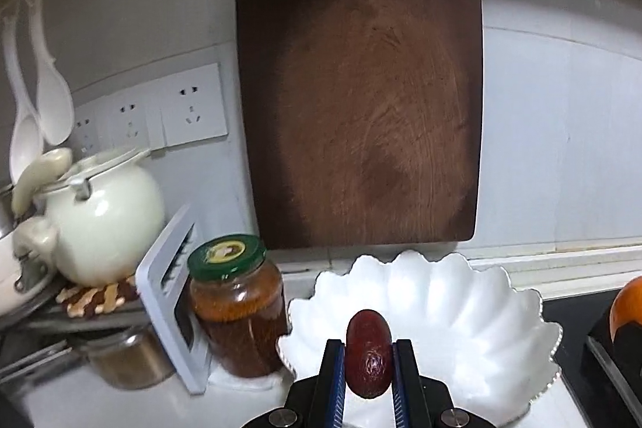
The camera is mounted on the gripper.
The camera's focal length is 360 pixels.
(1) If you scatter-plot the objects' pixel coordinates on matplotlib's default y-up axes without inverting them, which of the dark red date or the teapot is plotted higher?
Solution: the dark red date
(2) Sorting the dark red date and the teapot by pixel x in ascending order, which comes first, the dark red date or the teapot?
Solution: the teapot
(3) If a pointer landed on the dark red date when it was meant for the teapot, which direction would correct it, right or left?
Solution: left
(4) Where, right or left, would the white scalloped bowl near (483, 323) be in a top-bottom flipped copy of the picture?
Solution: right
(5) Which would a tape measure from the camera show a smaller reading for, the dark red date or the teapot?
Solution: the dark red date
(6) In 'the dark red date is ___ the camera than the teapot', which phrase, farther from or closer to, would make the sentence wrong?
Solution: farther from
